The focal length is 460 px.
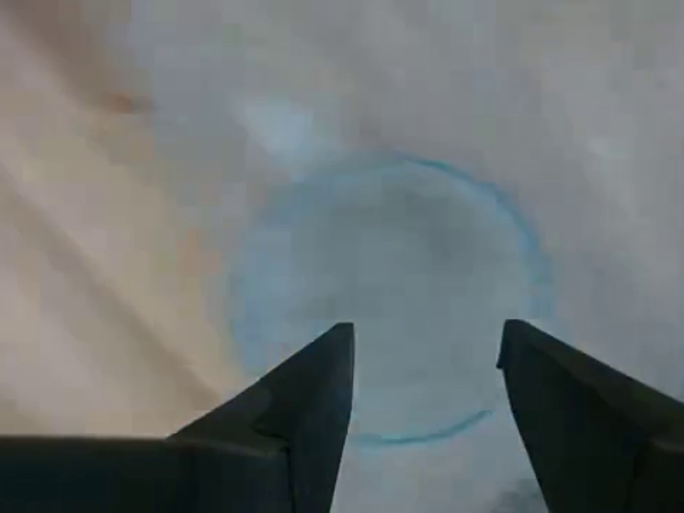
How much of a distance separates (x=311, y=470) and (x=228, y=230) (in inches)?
6.04

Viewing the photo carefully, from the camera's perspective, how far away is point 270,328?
0.216m

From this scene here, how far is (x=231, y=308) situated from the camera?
0.707 feet

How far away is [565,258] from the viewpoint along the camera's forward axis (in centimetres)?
20.0

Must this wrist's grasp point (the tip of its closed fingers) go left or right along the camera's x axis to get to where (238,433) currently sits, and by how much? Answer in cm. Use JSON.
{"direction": "left", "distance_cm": 3.3}

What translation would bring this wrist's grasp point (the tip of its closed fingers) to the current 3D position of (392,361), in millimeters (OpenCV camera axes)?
(4, 30, 106)

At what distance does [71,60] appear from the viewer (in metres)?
0.197

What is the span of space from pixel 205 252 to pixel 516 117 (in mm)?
147

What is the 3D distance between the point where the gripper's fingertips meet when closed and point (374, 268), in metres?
0.099

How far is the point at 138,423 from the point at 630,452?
229 millimetres

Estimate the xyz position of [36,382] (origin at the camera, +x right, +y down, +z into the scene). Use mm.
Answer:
(-145, 60, 231)

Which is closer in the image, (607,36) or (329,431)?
(329,431)

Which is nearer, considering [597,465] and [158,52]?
[597,465]

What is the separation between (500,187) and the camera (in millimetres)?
195

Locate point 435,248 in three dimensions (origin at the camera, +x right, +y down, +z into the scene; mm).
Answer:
(42, -3, 203)

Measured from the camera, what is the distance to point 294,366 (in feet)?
0.260

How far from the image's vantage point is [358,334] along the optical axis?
0.212 metres

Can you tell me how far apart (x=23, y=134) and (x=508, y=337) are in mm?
212

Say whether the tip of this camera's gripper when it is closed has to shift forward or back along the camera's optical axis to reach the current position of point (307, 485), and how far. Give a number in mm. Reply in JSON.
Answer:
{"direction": "back", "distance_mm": 42}

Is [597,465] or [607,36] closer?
[597,465]

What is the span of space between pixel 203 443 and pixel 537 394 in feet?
0.221

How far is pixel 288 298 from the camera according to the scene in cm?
21.2

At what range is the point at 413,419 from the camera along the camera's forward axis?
0.219m

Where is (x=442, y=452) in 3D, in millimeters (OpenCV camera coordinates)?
(49, 96, 222)

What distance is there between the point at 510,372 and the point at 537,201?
122 millimetres
